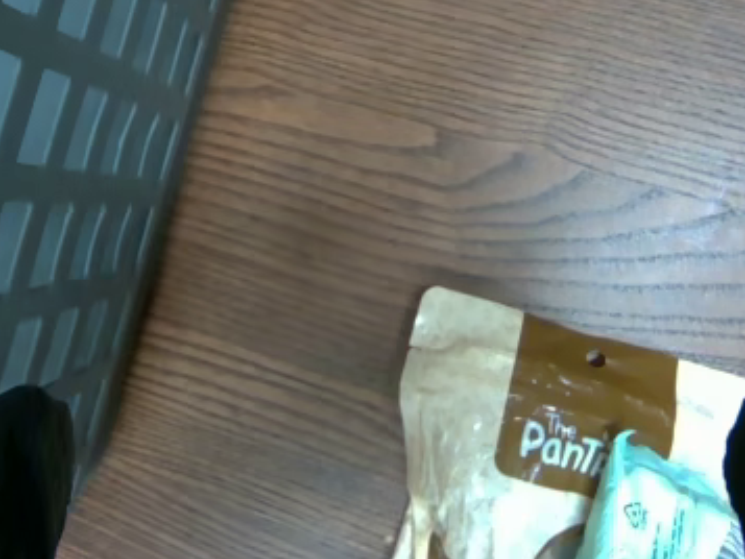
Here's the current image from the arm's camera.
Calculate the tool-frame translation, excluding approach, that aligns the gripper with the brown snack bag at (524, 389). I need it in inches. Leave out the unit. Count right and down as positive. [+2.1, +4.7]
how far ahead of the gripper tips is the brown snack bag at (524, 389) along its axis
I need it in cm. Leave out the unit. 13.8
